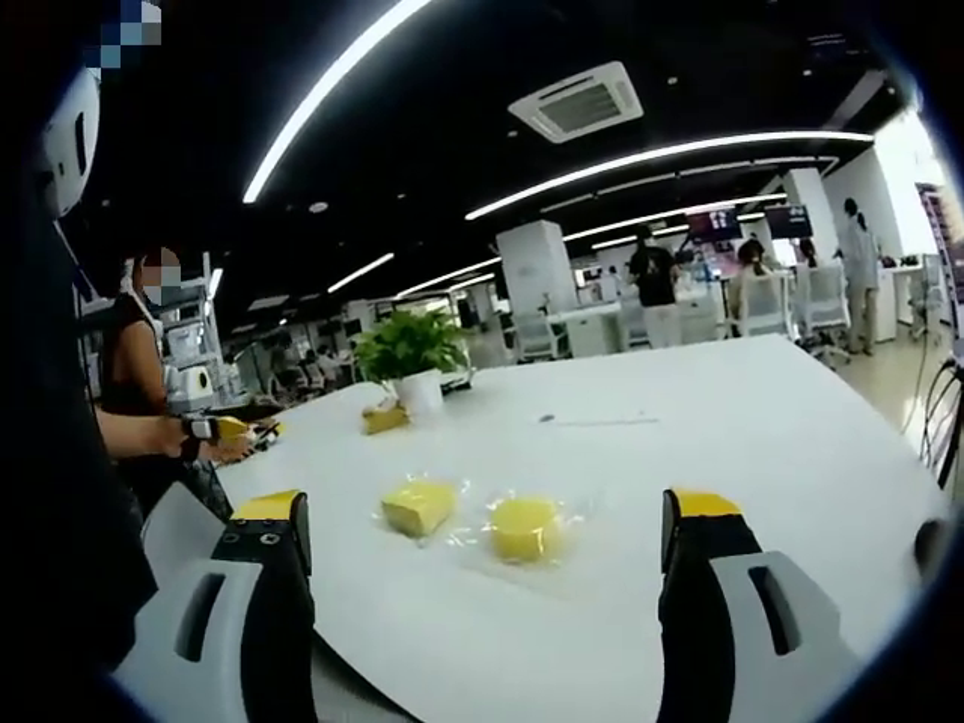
If the camera faces along -z, as in OpenGL, which would have the smaller z coordinate, the green plant or the yellow silicone block at <527, 535>? the green plant
Reading the image line by line, starting at the top like a page of text, which of the yellow silicone block at <527, 535> or the green plant comes later? the yellow silicone block
If the lens is focused on the green plant, should I tell the photographer to turn the focus nearer or farther to sharpen the yellow silicone block at <527, 535>? nearer
